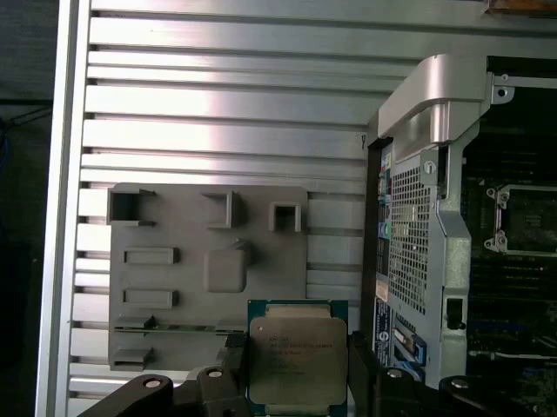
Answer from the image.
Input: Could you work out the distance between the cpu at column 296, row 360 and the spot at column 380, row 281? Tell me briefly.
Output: Roughly 22.8cm in a straight line.
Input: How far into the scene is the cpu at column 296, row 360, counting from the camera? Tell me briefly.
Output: Roughly 14.9cm from the viewpoint.
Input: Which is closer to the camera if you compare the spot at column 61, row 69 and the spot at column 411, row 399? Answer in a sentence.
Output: The spot at column 411, row 399 is in front.
